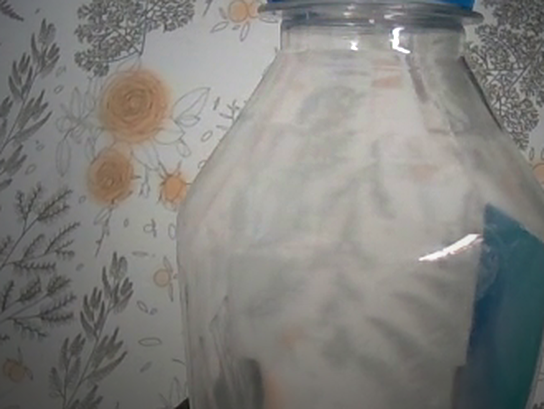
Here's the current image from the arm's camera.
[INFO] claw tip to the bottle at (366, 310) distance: 74 mm.
